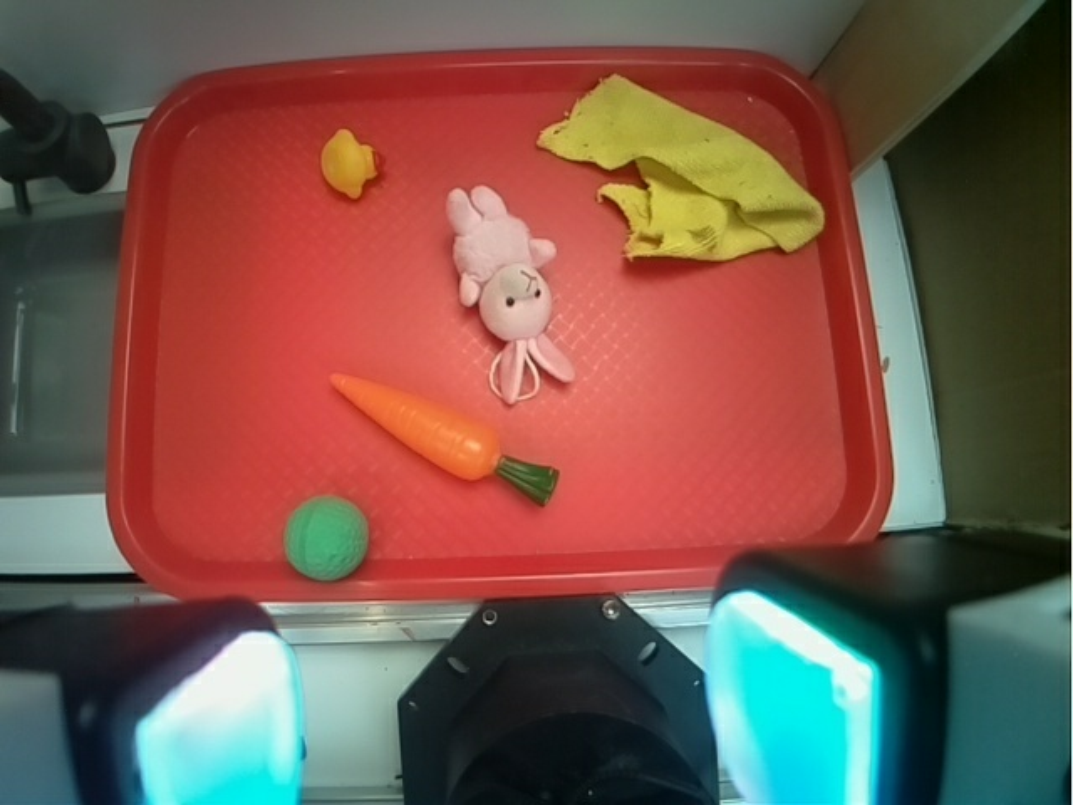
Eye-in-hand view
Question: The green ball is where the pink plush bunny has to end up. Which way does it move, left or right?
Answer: Left

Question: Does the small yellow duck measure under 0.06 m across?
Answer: Yes

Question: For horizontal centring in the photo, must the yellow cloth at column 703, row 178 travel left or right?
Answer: Left

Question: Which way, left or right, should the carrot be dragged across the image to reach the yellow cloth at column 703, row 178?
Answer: Right

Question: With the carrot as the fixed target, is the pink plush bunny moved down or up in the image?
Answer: Down

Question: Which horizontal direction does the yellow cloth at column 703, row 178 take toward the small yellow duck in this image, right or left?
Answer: Left

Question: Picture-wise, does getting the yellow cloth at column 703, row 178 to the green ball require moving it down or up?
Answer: Down

